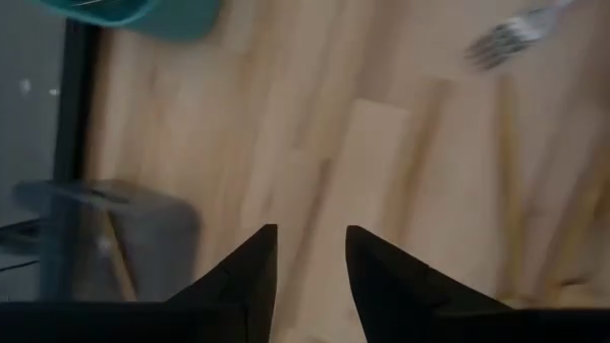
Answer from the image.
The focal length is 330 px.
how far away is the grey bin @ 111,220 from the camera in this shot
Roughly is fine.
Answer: Approximately 33 centimeters
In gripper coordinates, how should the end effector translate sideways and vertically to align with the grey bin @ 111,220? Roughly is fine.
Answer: Left 19 centimeters; down 9 centimeters
